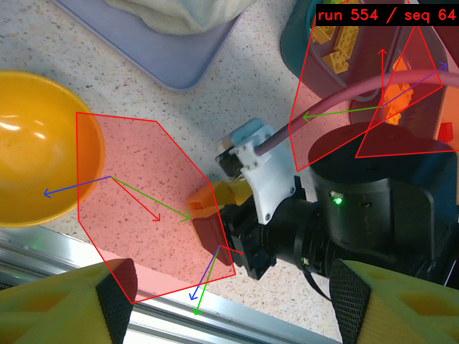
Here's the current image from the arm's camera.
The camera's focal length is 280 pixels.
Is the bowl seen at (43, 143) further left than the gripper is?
yes
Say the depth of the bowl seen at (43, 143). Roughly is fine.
approx. 10 inches
